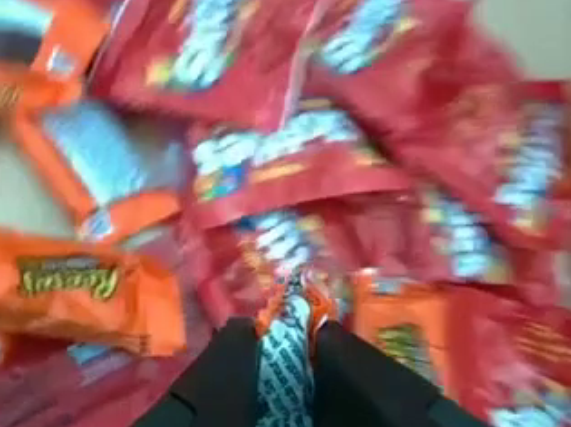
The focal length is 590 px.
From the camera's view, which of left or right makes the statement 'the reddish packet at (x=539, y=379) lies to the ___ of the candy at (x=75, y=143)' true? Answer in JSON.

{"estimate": "right"}

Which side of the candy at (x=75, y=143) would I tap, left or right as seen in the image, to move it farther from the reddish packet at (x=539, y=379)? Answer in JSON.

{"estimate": "right"}

